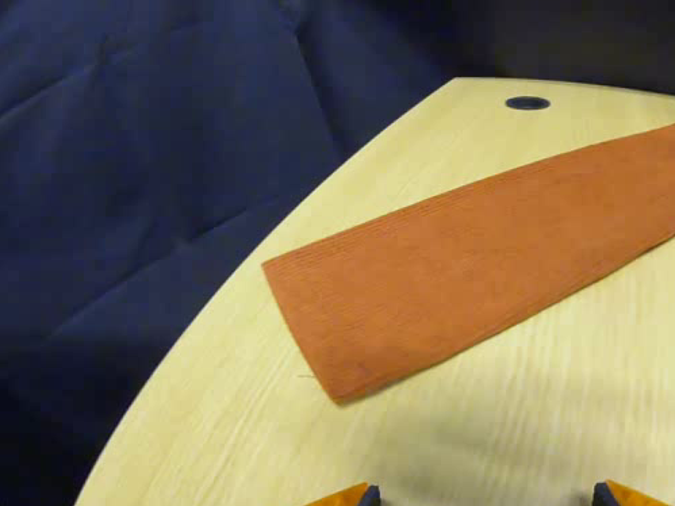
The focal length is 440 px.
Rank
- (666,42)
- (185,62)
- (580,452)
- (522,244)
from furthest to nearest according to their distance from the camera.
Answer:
(185,62), (666,42), (522,244), (580,452)

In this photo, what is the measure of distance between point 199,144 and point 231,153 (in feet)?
0.180

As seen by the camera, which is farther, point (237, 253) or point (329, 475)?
point (237, 253)

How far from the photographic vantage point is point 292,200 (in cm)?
70.5

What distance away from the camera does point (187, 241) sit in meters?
0.680

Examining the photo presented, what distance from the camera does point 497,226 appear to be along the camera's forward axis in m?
0.254

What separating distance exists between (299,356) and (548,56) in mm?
541

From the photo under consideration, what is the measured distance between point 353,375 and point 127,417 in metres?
0.138

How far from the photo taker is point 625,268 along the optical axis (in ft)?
0.657

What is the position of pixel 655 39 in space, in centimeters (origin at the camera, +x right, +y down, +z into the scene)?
(34.8, -33.3, 37.4)

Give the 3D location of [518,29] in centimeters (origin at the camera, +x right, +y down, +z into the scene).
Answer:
(20.3, -35.4, 47.6)

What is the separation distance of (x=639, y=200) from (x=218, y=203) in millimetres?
579

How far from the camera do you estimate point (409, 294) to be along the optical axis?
0.731 feet

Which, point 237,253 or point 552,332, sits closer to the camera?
point 552,332

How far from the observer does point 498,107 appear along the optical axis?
0.454 metres

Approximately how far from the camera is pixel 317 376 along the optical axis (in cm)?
19.3

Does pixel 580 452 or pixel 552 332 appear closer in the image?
pixel 580 452

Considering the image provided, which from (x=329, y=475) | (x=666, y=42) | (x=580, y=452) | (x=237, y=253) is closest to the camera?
(x=580, y=452)

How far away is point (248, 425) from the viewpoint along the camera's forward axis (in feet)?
0.598

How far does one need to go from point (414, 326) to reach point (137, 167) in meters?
0.545

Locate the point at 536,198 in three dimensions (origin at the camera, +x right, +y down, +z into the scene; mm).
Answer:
(131, -46, 270)

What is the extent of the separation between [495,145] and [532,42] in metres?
0.269

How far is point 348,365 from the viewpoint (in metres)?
0.193
